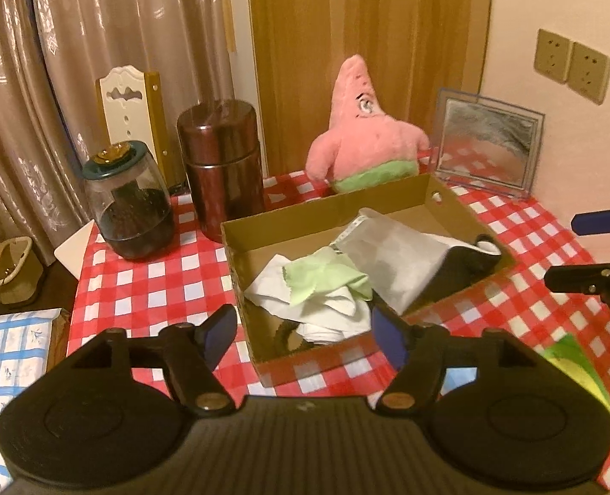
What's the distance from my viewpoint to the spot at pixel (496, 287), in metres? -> 0.380 m
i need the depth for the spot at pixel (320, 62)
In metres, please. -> 0.467 m
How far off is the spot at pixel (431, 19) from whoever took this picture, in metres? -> 0.444 m
